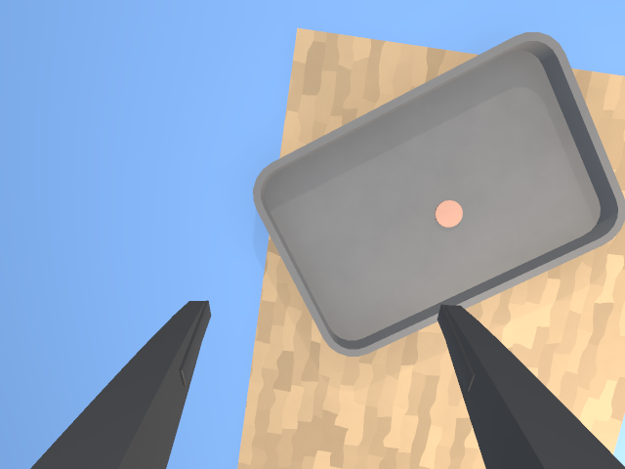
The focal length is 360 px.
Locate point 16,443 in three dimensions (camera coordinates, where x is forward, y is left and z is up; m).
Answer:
(0.315, 0.262, -0.185)

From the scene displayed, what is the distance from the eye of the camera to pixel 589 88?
0.265 meters

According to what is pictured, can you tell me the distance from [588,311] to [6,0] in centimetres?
51.4

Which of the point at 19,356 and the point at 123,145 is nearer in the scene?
the point at 123,145

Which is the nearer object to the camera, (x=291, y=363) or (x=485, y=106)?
(x=485, y=106)

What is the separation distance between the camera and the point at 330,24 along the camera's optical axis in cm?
26.7

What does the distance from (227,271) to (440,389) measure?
0.665 feet

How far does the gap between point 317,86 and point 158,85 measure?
0.123 m

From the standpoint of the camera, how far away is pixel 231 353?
30.0 cm

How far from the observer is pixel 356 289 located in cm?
28.5

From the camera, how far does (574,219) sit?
0.274 m

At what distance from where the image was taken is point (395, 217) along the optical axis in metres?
0.278

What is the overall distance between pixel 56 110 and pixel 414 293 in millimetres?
318

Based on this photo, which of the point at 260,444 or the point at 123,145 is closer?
the point at 123,145

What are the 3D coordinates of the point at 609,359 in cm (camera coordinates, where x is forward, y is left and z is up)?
(28.9, -24.2, -10.1)

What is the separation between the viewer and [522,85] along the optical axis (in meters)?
0.263

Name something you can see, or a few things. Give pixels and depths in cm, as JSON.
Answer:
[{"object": "tray", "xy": [424, 157], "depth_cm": 27.2}, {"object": "coin", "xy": [448, 213], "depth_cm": 27.4}]

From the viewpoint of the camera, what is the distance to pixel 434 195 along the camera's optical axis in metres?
0.275
